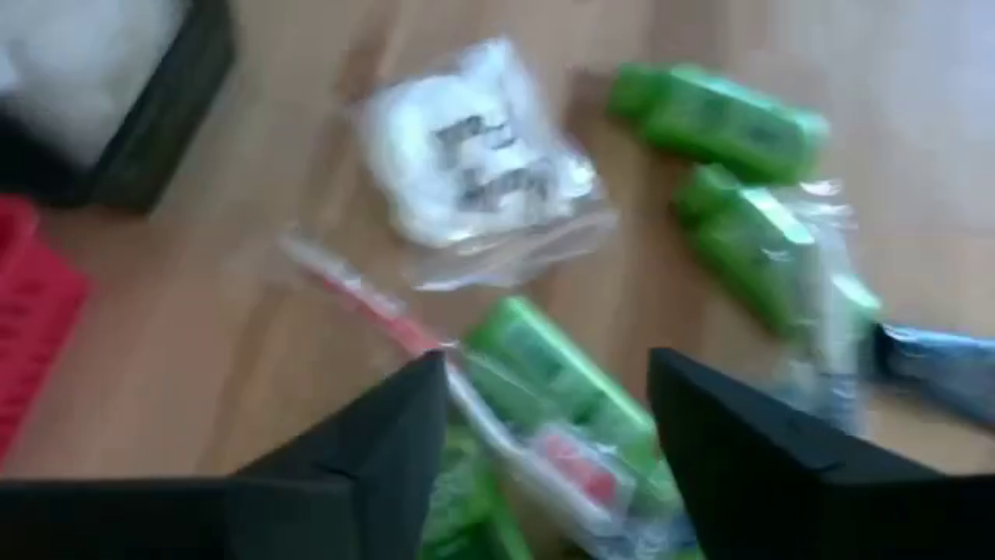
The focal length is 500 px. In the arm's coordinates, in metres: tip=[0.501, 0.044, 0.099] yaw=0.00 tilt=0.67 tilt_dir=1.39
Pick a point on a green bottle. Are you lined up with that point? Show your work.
Green bottle: at (700, 115)
Going straight down, the gripper lands at: (511, 390)
Gap right in the picture ~ 0.082 m
Gap up in the picture ~ 0.115 m
Picture right, in the arm's axes = (cos(yaw), sin(yaw)) = (cos(0.00), sin(0.00)) = (1.000, 0.000)
Picture up, in the arm's axes = (-sin(yaw), cos(yaw)) = (0.000, 1.000)
Move = gap right * picture right + gap up * picture up = 0.082 * (1.000, 0.000) + 0.115 * (0.000, 1.000) = (0.082, 0.115) m
New position = tip + move = (0.501, 0.044) + (0.082, 0.115) = (0.583, 0.159) m
Distance to move = sqrt(0.082**2 + 0.115**2) = 0.141 m
Lined up (within 0.02 m)? 0.141 >= 0.02, so no
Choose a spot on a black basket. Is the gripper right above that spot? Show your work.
Black basket: at (126, 179)
Going straight down, the gripper lands at: (511, 390)
Gap right in the picture ~ -0.138 m
Gap up in the picture ~ 0.071 m
Picture right, in the arm's axes = (cos(yaw), sin(yaw)) = (cos(0.00), sin(0.00)) = (1.000, 0.000)
Picture up, in the arm's axes = (-sin(yaw), cos(yaw)) = (0.000, 1.000)
Move = gap right * picture right + gap up * picture up = -0.138 * (1.000, 0.000) + 0.071 * (0.000, 1.000) = (-0.138, 0.071) m
New position = tip + move = (0.501, 0.044) + (-0.138, 0.071) = (0.363, 0.115) m
Distance to move = sqrt((-0.138)**2 + 0.071**2) = 0.155 m
Lined up (within 0.02 m)? 0.155 >= 0.02, so no
